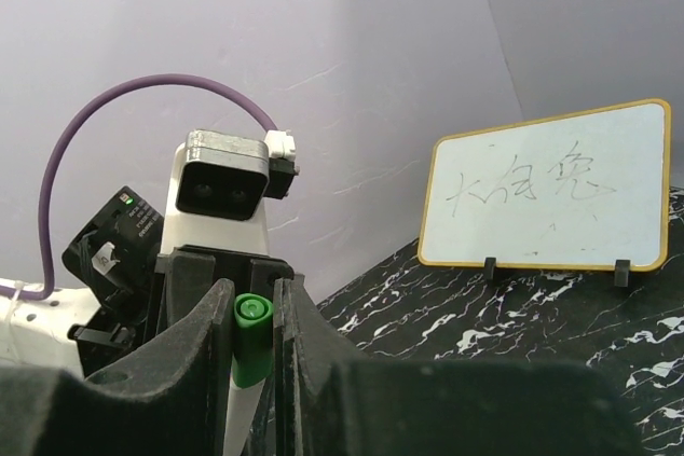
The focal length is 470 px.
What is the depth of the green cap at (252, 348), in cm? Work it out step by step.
Actual size: about 2.7 cm
Endpoints: (252, 294), (252, 385)
Size in pixels = 385 - 294 = 91 px
Distance = focal length * actual size / size in pixels = 470 * 2.7 / 91 = 13.9 cm
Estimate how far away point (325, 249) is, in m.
0.806
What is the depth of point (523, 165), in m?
0.630
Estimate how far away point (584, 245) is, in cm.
54.7
